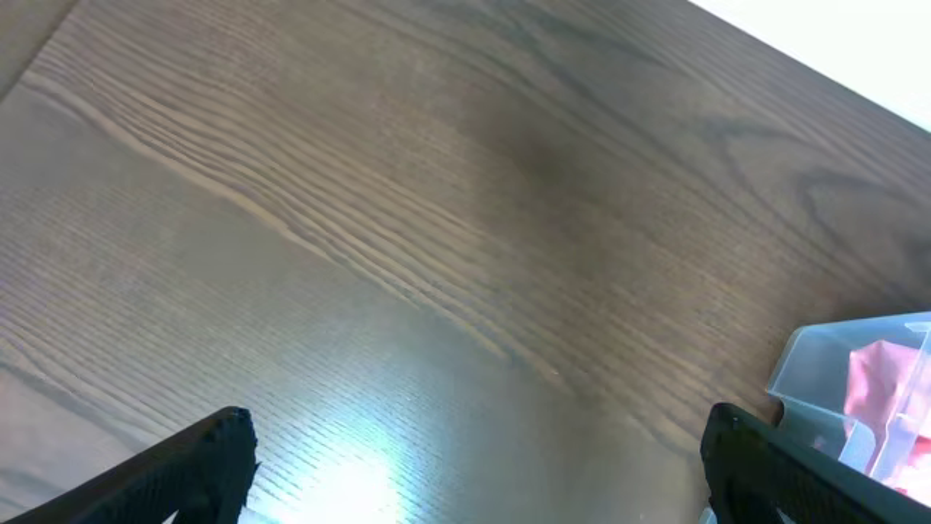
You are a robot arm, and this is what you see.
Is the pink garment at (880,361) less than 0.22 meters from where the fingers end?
no
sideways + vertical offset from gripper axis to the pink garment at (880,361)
right: 0.289 meters and down: 0.133 meters
